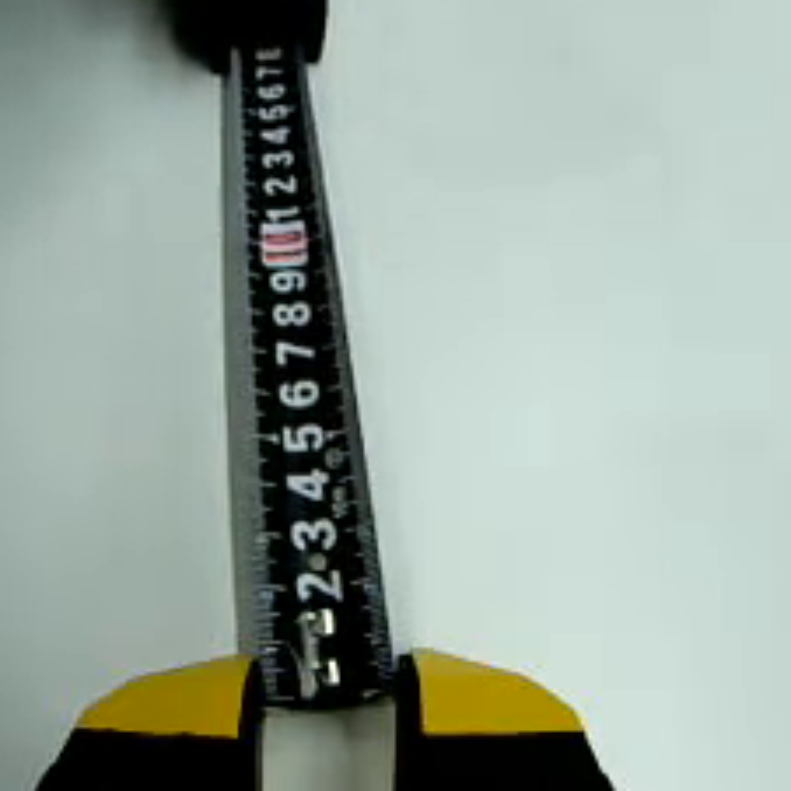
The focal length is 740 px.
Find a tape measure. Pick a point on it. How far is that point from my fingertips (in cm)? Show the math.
Where the fingertips would meet: at (352, 630), depth ~ 12.5 cm
Tape measure: at (316, 628), depth ~ 12.3 cm
Ahead = object depth - fingertip depth = 12.3 - 12.5 = -0.2 cm
Right of the fingertips ~ -0.6 cm
Down from the fingertips ~ -0.2 cm
Total distance = sqrt(ahead**2 + right**2 + down**2) = sqrt((-0.2)**2 + (-0.6)**2 + (-0.2)**2) = 0.7 cm
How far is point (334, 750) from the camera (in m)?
0.118
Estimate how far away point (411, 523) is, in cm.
14.4
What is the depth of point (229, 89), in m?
0.217
